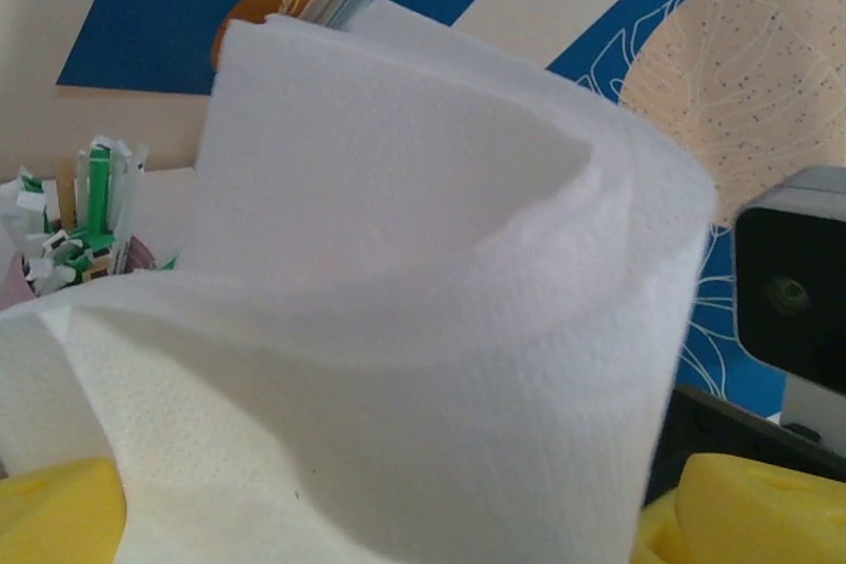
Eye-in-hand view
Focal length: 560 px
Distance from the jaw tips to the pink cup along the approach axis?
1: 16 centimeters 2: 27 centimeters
2
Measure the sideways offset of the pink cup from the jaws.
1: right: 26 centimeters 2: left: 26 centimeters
2
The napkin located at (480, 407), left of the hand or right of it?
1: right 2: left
1
